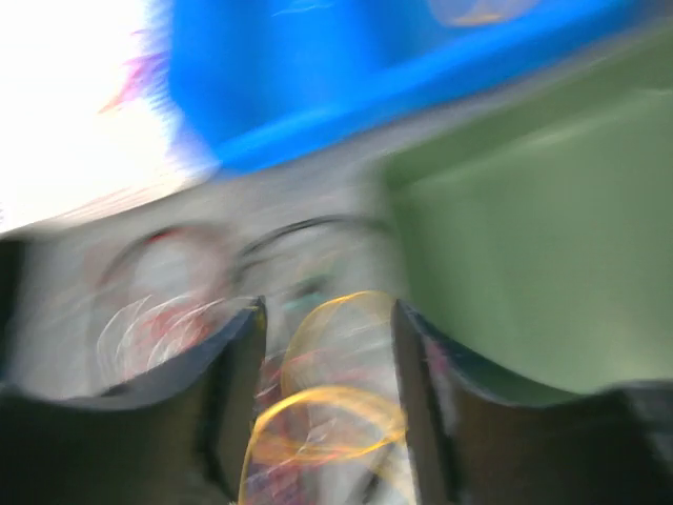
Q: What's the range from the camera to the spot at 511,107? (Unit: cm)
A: 23.1 cm
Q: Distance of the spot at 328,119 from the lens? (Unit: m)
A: 0.297 m
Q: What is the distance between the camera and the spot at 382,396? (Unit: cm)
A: 29.6 cm
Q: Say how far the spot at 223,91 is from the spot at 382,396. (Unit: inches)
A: 11.1 in
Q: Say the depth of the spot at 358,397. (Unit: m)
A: 0.305 m
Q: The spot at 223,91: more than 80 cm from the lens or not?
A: no
